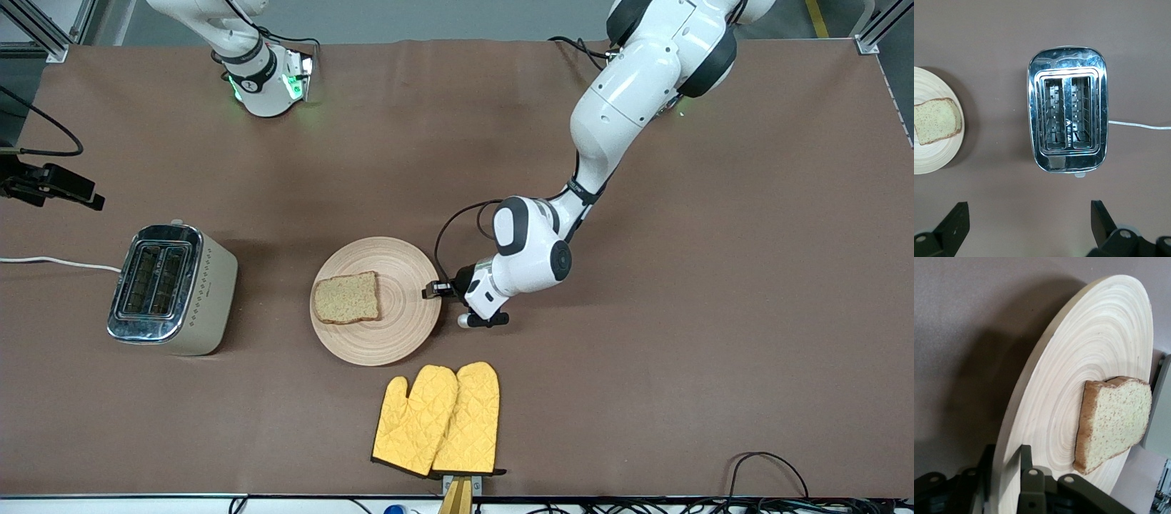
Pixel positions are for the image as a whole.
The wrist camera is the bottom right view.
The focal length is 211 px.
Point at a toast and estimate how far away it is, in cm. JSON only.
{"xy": [1114, 422], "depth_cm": 25.3}
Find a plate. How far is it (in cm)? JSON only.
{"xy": [1085, 362], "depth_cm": 21.1}
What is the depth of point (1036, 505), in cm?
8.5
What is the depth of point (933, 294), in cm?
11.9
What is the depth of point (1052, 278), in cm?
18.2
